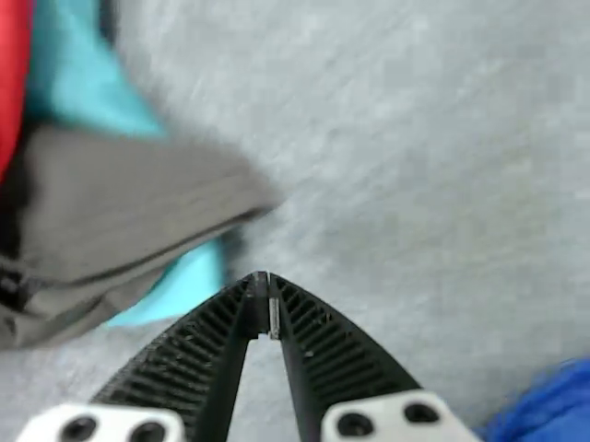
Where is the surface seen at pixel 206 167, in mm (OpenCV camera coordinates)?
(-30, -19, 161)

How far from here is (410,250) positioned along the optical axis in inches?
6.79

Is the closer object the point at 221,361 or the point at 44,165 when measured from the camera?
the point at 221,361

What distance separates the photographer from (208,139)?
17.1cm

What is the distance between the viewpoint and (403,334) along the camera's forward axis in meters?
0.17

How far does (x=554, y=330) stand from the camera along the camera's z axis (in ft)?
0.58

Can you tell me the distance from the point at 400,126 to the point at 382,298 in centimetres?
7.1

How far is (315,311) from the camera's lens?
11.0 centimetres

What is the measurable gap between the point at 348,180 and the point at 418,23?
0.07 meters

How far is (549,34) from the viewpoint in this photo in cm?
17.0

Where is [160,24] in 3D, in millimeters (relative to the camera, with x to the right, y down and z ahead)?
(-50, -77, 169)

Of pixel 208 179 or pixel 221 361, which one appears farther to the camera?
pixel 208 179

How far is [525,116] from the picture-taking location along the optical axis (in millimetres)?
172

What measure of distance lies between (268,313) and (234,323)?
0.67 inches

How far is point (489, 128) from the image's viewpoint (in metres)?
0.17

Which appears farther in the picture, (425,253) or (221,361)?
(425,253)

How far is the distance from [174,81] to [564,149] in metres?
0.16
